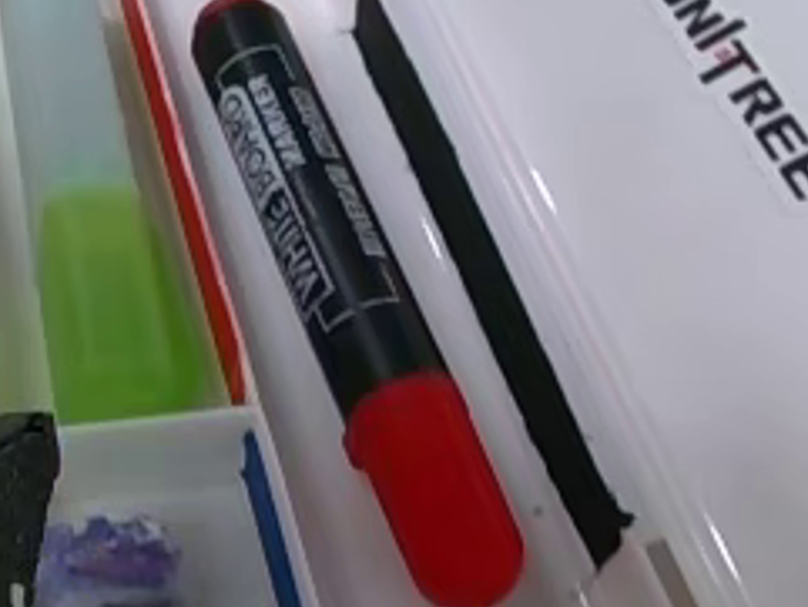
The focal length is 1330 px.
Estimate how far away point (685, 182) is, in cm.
20.5
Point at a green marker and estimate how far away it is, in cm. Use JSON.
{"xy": [119, 313], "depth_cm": 19.9}
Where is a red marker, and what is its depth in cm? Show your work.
Pixel: (414, 447)
Opposite edges: (303, 326), (403, 279)
Apparent size = √((403 − 303)² + (326 − 279)²) = 110 px
Actual size ≈ 1.7 cm
Depth = focal length × actual size / apparent size = 1330 × 1.7 / 110 = 20.6 cm
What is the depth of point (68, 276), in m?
0.204
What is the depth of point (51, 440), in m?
0.103
